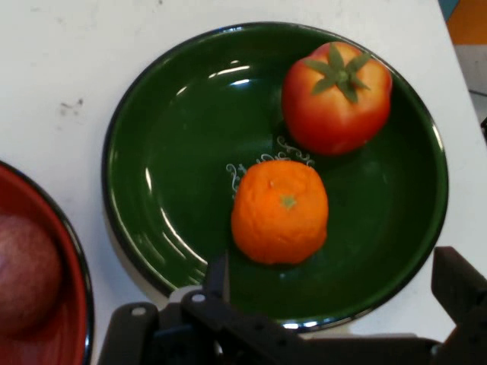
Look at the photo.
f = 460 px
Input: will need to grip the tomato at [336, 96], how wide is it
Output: 7.0 centimetres
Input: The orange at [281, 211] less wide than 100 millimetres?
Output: yes
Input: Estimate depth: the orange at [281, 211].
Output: 26.7 centimetres
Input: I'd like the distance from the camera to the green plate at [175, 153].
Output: 33.5 centimetres
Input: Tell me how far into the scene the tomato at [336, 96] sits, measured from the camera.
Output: 28.7 centimetres
